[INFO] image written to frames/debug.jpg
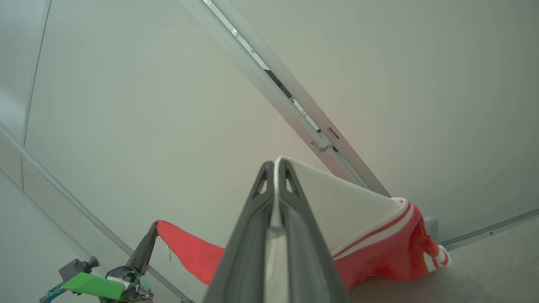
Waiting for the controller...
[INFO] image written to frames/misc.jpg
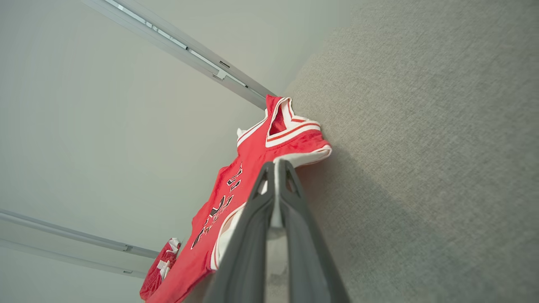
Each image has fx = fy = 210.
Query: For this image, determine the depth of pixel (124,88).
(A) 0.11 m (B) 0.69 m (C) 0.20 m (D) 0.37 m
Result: B
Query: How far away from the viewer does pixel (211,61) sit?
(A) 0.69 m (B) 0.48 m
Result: A
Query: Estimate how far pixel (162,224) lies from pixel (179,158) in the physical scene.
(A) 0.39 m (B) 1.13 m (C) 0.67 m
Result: A
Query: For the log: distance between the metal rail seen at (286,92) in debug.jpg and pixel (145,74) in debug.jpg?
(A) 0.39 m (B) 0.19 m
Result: A
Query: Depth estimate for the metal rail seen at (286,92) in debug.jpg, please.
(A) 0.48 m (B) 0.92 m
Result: A
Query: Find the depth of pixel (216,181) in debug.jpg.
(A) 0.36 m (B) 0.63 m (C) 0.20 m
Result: B
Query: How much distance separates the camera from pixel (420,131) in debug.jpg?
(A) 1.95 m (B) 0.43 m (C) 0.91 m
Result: B
